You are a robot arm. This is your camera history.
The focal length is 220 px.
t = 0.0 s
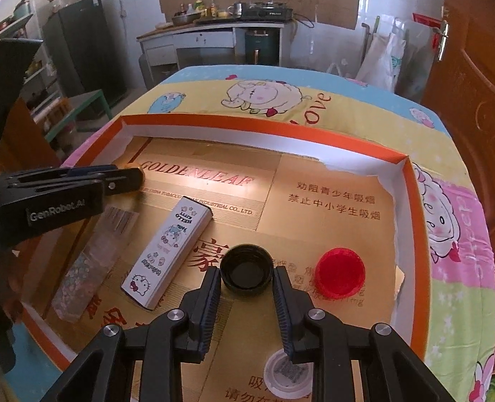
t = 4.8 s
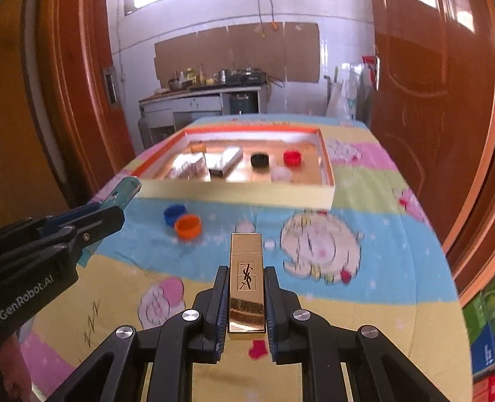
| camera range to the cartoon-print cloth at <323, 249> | 20.5 centimeters |
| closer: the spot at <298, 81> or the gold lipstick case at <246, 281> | the gold lipstick case at <246, 281> |
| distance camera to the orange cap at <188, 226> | 24.2 centimeters |
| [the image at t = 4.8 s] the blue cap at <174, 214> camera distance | 25.6 centimeters |
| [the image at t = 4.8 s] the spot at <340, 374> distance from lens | 4.2 centimeters |
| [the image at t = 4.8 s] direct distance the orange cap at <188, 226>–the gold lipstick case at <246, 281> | 15.4 centimeters |
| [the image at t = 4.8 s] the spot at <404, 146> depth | 66.3 centimeters |
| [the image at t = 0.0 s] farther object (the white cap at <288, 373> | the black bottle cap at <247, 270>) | the black bottle cap |
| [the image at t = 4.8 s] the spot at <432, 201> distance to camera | 48.5 centimeters |
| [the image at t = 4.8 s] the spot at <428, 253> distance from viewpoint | 18.0 centimeters |
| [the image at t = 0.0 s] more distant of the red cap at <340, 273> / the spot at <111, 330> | the red cap at <340, 273> |
